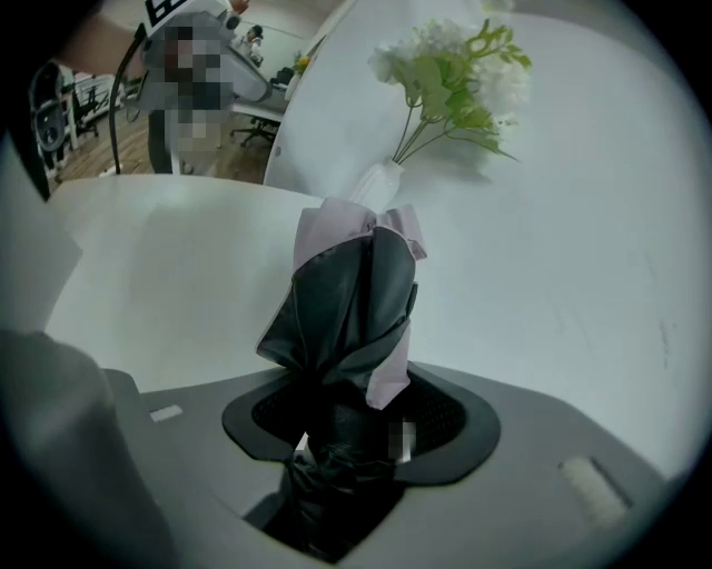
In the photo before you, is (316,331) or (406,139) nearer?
(316,331)

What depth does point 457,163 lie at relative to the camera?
18.4 cm

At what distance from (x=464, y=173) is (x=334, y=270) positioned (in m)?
0.223

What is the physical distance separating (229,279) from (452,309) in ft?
0.853

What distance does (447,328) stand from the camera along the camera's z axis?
0.206 m

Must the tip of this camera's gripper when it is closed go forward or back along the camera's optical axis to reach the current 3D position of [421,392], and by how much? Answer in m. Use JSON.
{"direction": "back", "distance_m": 0.028}

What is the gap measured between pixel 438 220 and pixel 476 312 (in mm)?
133

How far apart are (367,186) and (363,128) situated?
0.247 m

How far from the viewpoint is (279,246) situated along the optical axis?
0.192 metres

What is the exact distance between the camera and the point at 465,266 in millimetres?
188

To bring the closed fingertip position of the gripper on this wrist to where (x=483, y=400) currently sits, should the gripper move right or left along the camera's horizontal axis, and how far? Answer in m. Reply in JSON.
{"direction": "right", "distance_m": 0.059}

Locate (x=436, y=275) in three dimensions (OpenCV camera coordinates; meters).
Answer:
(0.110, -0.009, 0.221)

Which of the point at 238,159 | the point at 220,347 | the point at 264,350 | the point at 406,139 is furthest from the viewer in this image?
the point at 238,159

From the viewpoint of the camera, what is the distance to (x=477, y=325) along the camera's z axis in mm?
174

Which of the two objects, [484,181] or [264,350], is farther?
[484,181]

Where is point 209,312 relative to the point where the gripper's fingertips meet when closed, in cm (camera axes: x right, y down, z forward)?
(-12.5, -2.5, 1.4)

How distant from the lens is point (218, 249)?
15.0 cm

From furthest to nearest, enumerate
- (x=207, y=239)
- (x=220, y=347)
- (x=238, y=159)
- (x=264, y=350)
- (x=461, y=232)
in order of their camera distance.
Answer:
(x=238, y=159)
(x=461, y=232)
(x=207, y=239)
(x=220, y=347)
(x=264, y=350)

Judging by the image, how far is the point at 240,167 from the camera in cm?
139.1

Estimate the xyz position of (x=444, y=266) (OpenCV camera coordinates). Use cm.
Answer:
(11.7, -2.1, 21.2)

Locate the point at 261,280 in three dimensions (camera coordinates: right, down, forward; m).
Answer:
(-0.100, -0.001, 0.161)

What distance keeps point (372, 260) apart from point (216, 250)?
0.168 m

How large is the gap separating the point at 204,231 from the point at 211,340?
12.4cm

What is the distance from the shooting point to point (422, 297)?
0.239 metres

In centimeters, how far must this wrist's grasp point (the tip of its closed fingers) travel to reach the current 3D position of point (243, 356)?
9.2

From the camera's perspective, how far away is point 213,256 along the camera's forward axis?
0.470 feet

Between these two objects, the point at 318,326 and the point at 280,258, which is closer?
the point at 318,326
